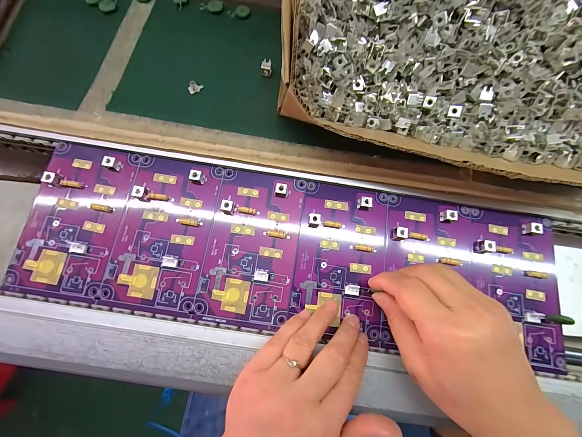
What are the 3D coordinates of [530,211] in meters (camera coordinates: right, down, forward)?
(0.245, -0.007, 0.274)

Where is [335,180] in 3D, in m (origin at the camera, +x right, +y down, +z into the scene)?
(0.044, -0.038, 0.265)

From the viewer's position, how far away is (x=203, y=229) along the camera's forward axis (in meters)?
0.257

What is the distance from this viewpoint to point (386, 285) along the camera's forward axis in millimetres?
206

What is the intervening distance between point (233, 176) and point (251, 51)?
0.499 feet

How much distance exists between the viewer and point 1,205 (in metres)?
0.374

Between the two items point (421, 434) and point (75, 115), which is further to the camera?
point (421, 434)

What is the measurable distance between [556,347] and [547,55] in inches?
10.16

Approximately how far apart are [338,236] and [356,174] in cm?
6.4

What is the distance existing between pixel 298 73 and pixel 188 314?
0.777ft

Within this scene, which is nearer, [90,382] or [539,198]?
[539,198]

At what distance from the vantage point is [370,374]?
22.0 cm

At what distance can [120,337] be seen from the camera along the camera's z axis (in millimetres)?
222

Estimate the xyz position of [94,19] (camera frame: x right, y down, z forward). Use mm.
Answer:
(-257, -261, 350)

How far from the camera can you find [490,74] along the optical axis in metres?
0.236

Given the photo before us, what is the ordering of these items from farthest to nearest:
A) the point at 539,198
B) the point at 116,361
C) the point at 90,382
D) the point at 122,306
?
the point at 90,382
the point at 539,198
the point at 122,306
the point at 116,361

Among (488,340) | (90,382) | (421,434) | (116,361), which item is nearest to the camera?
(488,340)

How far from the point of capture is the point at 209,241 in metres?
0.253

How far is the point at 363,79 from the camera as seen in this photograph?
0.260 m

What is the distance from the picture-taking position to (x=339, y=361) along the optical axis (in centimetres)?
19.2

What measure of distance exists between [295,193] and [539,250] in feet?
0.811
